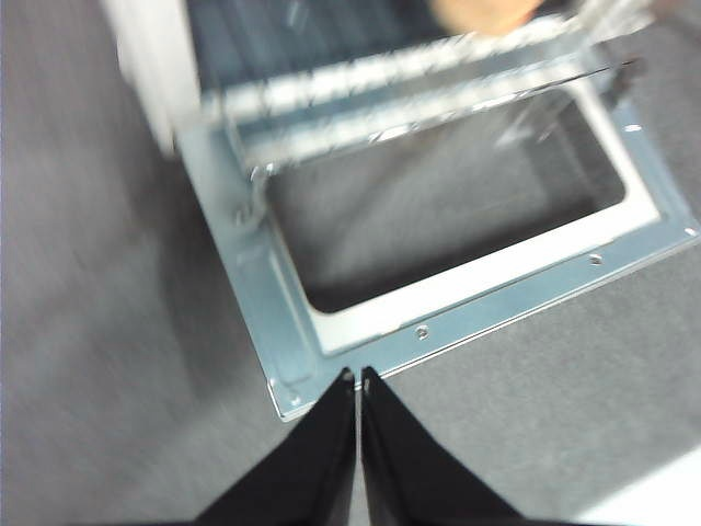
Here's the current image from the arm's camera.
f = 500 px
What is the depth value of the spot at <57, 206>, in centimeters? About 28.9 cm.
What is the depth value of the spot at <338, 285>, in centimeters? About 31.0 cm.
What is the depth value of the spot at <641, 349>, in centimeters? About 34.3 cm.
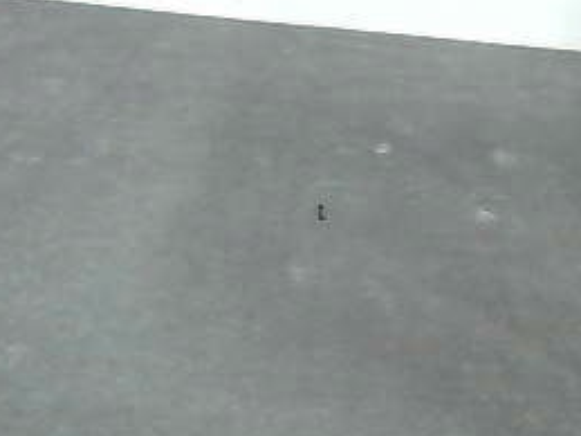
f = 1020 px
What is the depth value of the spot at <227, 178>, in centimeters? About 48.9 cm.
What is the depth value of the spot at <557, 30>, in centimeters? About 69.3 cm.
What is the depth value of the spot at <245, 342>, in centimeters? About 36.6 cm.
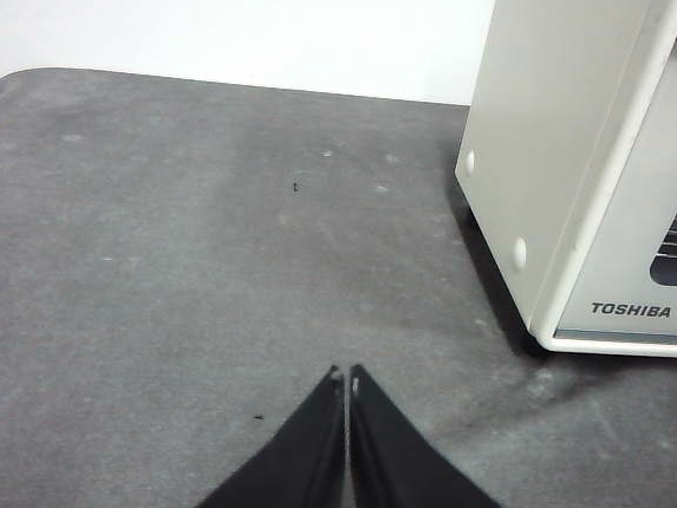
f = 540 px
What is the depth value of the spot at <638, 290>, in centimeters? About 25.6 cm.
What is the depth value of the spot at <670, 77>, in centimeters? About 19.7 cm.
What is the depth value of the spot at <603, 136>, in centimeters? About 22.1 cm.
